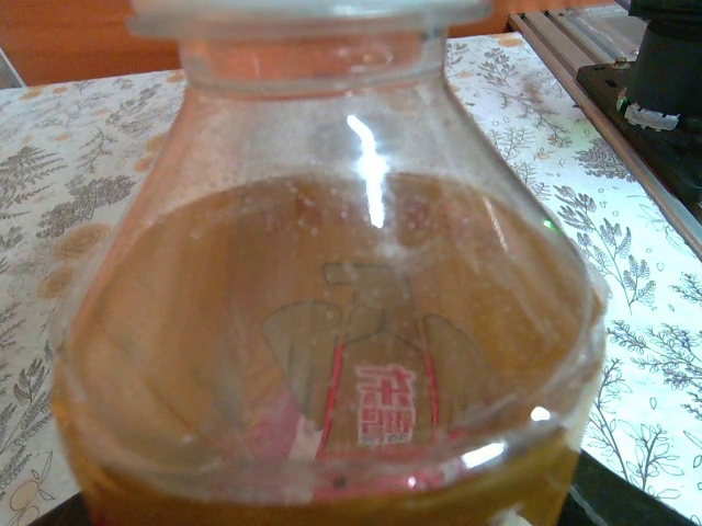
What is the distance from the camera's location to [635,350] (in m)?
0.194

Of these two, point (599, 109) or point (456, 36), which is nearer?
point (599, 109)

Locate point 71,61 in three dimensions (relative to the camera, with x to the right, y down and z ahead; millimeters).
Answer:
(-403, -288, 609)

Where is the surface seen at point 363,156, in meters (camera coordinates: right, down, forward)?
(0.009, -0.080, 0.325)

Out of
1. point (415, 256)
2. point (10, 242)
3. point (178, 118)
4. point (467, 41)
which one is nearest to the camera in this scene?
point (415, 256)

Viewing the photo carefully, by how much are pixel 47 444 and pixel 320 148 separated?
249 mm

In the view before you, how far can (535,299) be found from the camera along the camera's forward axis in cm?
22.0

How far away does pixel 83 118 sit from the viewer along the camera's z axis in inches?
18.80

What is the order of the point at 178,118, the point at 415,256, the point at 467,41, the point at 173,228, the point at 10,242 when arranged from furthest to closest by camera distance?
the point at 467,41
the point at 178,118
the point at 10,242
the point at 173,228
the point at 415,256

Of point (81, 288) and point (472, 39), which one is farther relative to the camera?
point (472, 39)

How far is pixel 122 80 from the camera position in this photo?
55.6 centimetres

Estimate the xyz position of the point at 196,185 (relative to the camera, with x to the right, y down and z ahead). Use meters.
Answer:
(-0.113, -0.056, 0.313)

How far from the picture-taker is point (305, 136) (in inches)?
13.41

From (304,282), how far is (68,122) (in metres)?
0.412

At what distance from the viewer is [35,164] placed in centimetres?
40.6

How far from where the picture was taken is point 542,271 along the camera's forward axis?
0.765ft

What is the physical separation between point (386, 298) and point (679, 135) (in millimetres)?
248

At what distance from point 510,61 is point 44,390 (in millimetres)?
490

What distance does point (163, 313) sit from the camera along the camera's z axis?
229 millimetres

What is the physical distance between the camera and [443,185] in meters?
0.295

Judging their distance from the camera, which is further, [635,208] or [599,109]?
[599,109]

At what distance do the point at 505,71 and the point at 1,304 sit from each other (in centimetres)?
47.0

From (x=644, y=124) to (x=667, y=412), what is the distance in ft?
0.748
